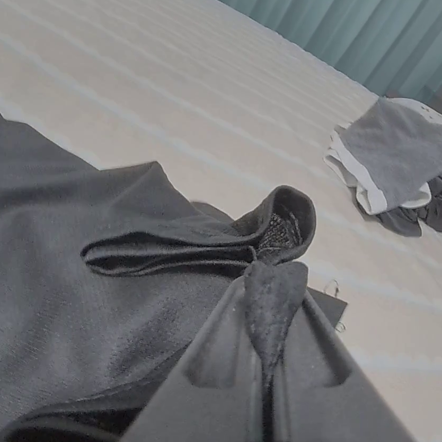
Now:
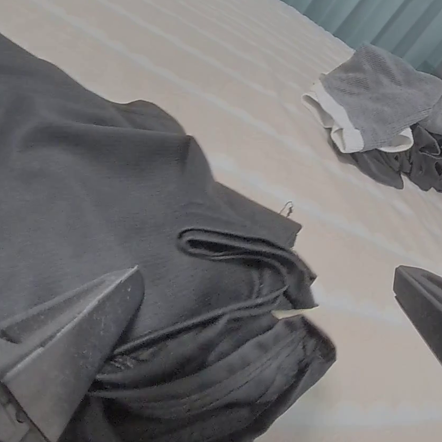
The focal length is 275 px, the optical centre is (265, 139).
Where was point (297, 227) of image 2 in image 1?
[343, 305]
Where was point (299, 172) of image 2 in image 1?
[334, 242]
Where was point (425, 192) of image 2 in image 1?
[441, 233]
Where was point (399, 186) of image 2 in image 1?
[418, 234]
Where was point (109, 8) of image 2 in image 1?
[136, 81]
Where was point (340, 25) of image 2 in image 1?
[341, 57]
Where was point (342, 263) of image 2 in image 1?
[378, 325]
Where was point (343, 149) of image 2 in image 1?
[369, 211]
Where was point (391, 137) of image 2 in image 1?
[411, 194]
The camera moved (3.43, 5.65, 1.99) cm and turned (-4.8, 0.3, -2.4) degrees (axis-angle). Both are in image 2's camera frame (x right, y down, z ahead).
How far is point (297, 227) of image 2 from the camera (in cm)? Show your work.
Match in image 1: (343, 305)
Lens distortion: too large to triangulate
Depth by eye ≈ 19.2 cm
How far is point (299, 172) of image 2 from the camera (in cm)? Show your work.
Match in image 1: (334, 242)
Lens distortion: too large to triangulate
Depth by eye ≈ 26.3 cm
